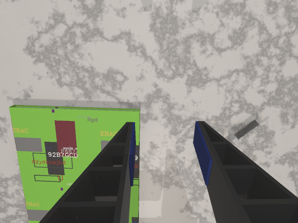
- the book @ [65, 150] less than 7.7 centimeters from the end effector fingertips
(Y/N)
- N
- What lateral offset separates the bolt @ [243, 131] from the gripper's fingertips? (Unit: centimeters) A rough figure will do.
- Roughly 9 centimeters to the right.
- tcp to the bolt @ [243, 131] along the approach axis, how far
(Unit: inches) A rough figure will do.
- Around 3 inches to go.
